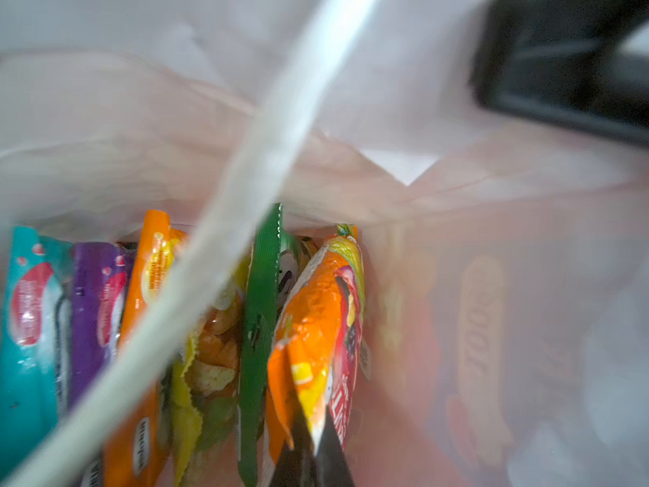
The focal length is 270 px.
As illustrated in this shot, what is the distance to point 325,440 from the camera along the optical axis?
0.069 metres

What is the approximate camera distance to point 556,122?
0.193ft

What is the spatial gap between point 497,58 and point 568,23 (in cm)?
1.1

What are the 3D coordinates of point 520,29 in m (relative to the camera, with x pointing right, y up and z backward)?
(0.034, 0.035, -0.052)

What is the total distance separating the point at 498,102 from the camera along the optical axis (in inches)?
2.17

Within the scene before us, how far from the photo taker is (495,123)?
0.062 meters

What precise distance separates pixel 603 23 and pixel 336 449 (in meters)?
0.097

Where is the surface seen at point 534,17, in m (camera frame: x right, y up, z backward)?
(0.035, 0.036, -0.051)

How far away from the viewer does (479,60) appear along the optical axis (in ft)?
0.182

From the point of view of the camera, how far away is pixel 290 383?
0.066 meters

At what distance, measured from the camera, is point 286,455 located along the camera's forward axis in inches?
2.55

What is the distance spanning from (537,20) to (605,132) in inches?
1.10

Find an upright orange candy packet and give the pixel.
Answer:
(316, 321)

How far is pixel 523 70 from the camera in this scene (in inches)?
2.12

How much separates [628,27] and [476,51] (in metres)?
0.024
